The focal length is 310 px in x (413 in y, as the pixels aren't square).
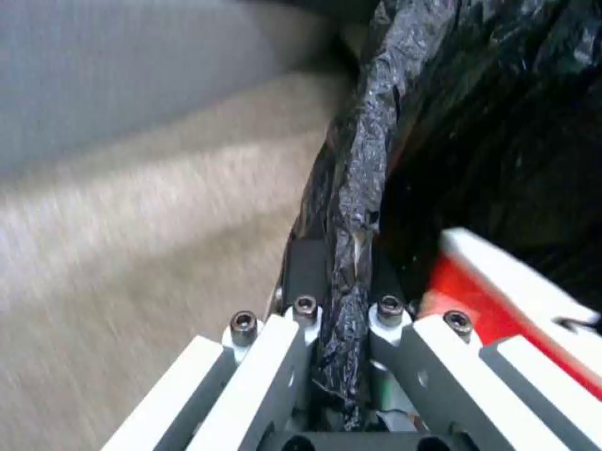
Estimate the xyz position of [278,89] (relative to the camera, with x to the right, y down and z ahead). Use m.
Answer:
(-0.059, -0.254, 0.756)

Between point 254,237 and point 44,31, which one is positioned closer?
point 44,31

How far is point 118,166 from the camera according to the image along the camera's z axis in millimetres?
428

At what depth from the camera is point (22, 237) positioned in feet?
1.070

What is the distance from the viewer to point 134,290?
1.169 feet

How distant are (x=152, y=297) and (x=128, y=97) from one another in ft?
0.685

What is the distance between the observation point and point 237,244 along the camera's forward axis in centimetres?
46.3

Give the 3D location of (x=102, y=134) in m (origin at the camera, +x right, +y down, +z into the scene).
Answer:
(-0.273, -0.095, 0.415)

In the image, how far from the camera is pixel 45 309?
1.001 ft

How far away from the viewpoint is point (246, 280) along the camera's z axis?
439 mm

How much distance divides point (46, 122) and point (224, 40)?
0.262m

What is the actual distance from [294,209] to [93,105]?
12.57 inches

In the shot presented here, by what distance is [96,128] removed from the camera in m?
0.403

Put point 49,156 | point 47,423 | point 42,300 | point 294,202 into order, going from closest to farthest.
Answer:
1. point 47,423
2. point 42,300
3. point 49,156
4. point 294,202

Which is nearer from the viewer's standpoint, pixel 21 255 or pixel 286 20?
pixel 21 255

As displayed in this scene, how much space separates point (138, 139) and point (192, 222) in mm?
135

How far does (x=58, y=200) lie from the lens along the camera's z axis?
14.30 inches

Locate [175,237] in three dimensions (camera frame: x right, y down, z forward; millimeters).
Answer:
(-173, 10, 418)

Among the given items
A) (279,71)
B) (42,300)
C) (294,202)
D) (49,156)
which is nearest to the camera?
(42,300)

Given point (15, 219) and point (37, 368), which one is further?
point (15, 219)

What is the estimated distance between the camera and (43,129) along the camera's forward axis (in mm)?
347

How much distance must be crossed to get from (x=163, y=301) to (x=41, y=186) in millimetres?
177

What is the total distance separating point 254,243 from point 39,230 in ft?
0.852
